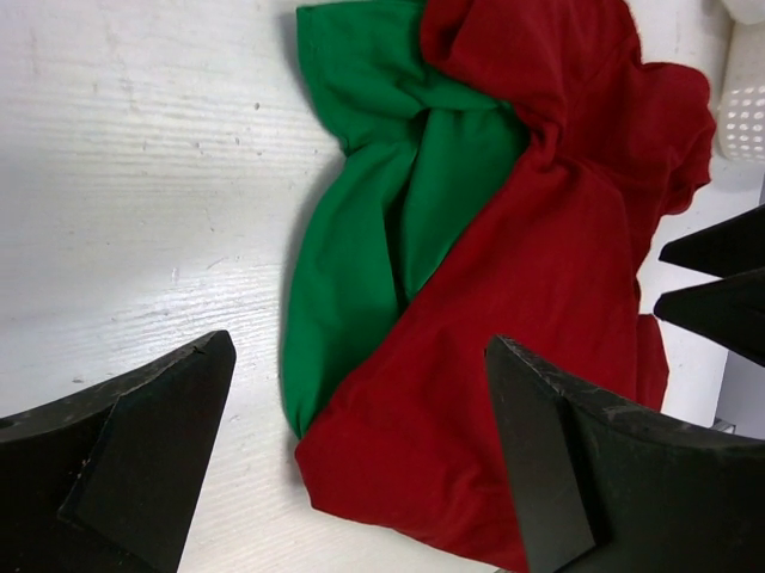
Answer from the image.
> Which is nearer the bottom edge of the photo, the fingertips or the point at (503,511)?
the point at (503,511)
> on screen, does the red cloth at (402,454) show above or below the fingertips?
below
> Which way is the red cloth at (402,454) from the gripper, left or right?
right
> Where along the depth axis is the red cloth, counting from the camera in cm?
26.9
